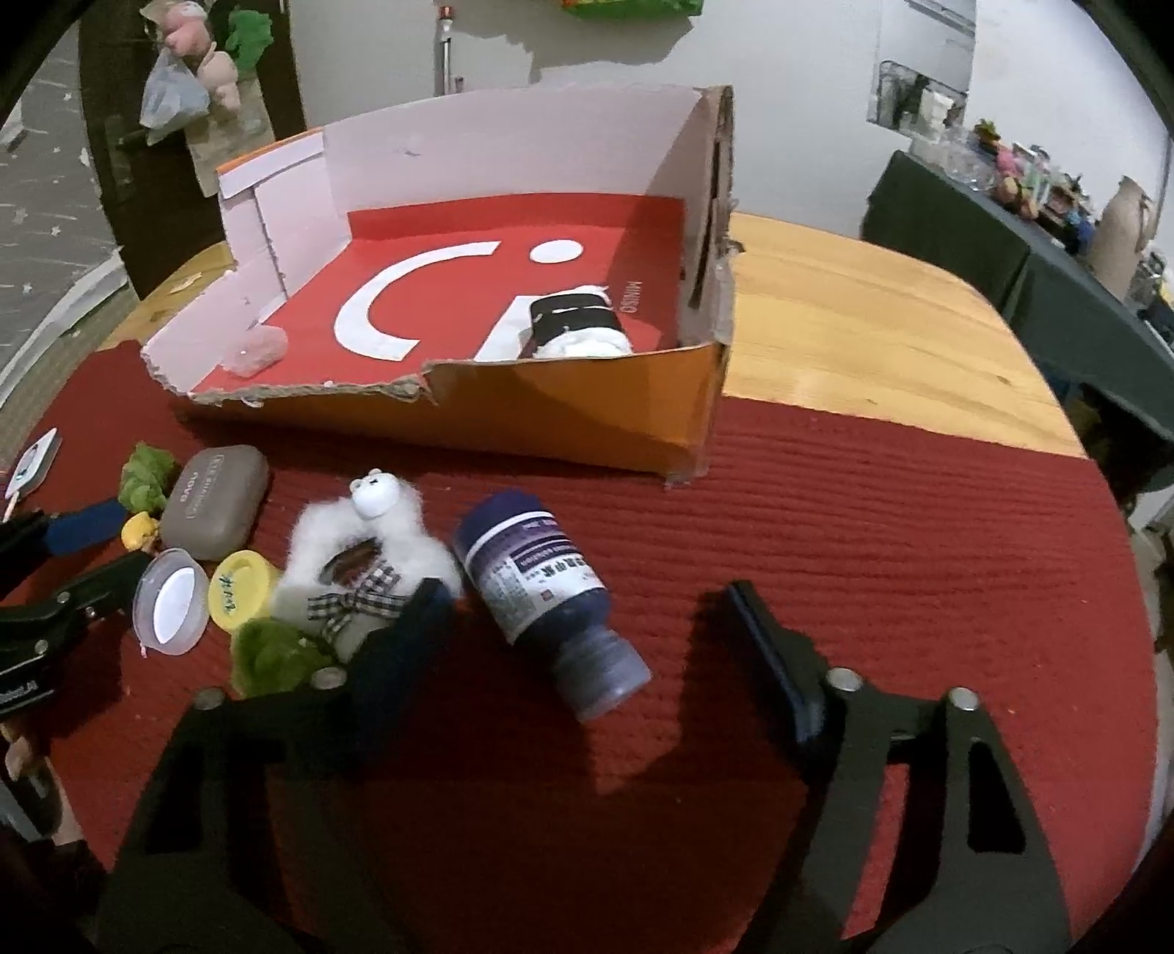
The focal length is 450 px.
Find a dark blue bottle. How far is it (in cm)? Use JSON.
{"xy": [547, 591], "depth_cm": 9.8}
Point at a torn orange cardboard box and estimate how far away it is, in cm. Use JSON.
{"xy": [588, 412], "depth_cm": 11.6}
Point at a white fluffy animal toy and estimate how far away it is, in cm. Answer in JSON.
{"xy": [367, 544], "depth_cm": 12.4}
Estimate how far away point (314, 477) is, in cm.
14.7
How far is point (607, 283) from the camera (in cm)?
22.2
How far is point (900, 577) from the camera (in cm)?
11.2
